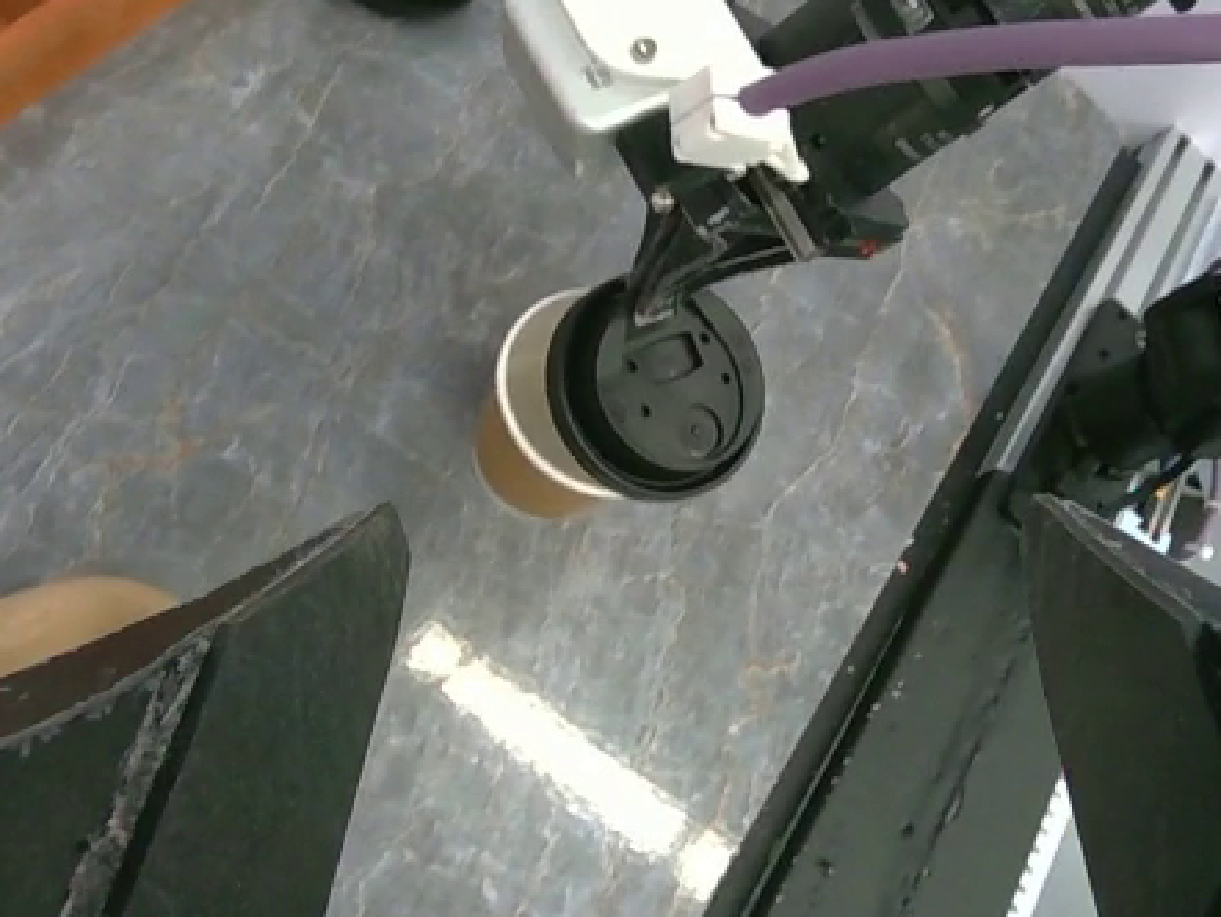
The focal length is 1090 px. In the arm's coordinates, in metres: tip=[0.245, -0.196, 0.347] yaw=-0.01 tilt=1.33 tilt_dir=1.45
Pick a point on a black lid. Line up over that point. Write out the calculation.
Black lid: pixel (661, 401)
Going straight down, the gripper lands at: (368, 762)
Offset right in the image ≈ 0.071 m
Offset up in the image ≈ 0.118 m
Image right, in the arm's axes = (cos(yaw), sin(yaw)) = (cos(-0.01), sin(-0.01)) = (1.000, -0.010)
Image up, in the arm's axes = (-sin(yaw), cos(yaw)) = (0.010, 1.000)
Move = offset right × image right + offset up × image up = 0.071 × (1.000, -0.010) + 0.118 × (0.010, 1.000) = (0.072, 0.117) m
Target = tip + move = (0.245, -0.196) + (0.072, 0.117) = (0.317, -0.079) m
Length of the move = √(0.072² + 0.117²) = 0.137 m
Already lined up (within 0.02 m)? 0.137 ≥ 0.02, so no
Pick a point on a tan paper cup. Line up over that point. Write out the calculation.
Tan paper cup: pixel (526, 465)
Going straight down, the gripper lands at: (368, 762)
Offset right in the image ≈ 0.039 m
Offset up in the image ≈ 0.112 m
Image right, in the arm's axes = (cos(yaw), sin(yaw)) = (cos(-0.01), sin(-0.01)) = (1.000, -0.010)
Image up, in the arm's axes = (-sin(yaw), cos(yaw)) = (0.010, 1.000)
Move = offset right × image right + offset up × image up = 0.039 × (1.000, -0.010) + 0.112 × (0.010, 1.000) = (0.040, 0.112) m
Target = tip + move = (0.245, -0.196) + (0.040, 0.112) = (0.285, -0.084) m
Length of the move = √(0.040² + 0.112²) = 0.119 m
Already lined up (within 0.02 m)? 0.119 ≥ 0.02, so no
